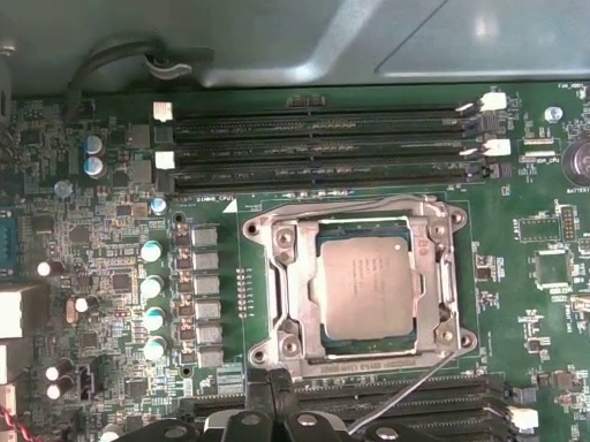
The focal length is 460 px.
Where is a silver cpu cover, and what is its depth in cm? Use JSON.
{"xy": [378, 284], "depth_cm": 19.6}
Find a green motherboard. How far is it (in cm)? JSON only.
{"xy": [529, 244], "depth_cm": 21.0}
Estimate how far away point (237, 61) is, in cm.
18.9
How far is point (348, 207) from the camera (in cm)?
20.3
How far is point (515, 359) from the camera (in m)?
0.206
